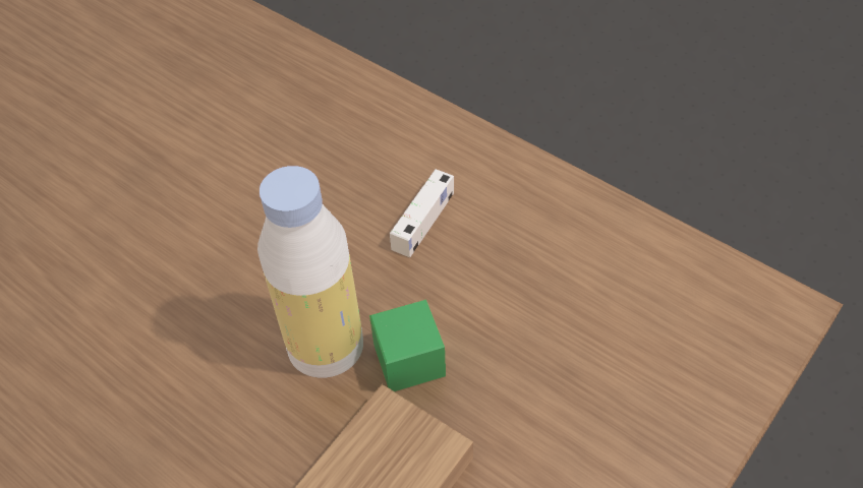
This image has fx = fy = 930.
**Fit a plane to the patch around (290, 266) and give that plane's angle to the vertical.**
around 20°

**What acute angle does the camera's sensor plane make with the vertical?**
around 52°

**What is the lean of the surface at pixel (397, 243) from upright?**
around 0°

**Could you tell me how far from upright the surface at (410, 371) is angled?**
around 0°

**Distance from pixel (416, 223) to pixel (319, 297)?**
around 0.131 metres

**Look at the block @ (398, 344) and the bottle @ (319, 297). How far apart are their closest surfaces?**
around 0.007 metres

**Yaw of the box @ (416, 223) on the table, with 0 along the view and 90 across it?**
around 31°

